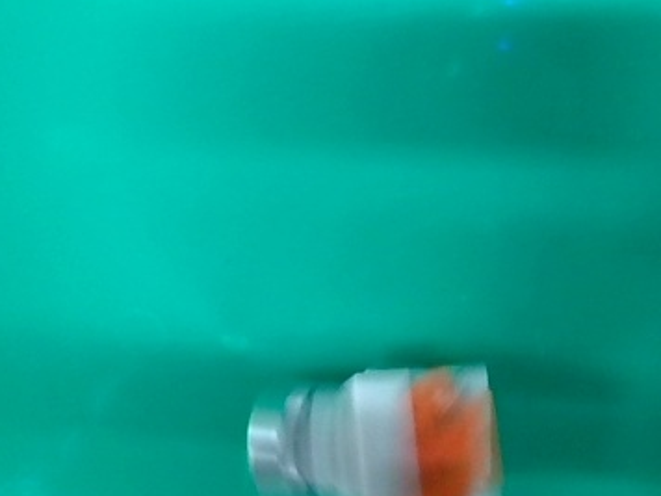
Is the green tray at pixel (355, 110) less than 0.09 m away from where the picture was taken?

no

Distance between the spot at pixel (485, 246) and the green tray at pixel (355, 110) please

0.049 m

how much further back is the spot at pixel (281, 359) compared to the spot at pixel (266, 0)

0.041 m

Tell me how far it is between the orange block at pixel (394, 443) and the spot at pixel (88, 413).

0.109 m

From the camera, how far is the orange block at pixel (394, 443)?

0.196 m

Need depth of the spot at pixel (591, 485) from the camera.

0.208 m

